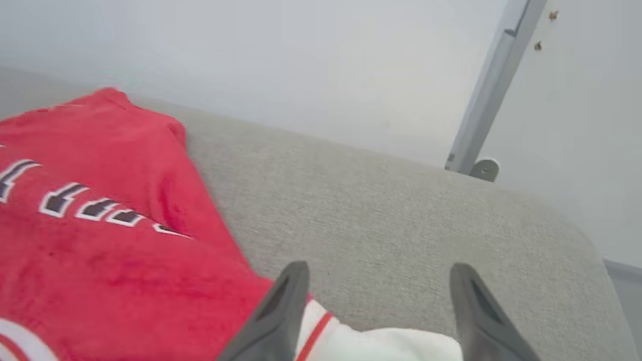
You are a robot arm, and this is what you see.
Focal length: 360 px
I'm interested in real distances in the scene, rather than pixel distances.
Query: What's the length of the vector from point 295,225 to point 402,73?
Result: 28.2 cm
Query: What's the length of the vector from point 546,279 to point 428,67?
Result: 29.7 cm
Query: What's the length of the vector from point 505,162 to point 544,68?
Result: 15.7 cm
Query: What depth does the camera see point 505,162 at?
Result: 55.4 cm
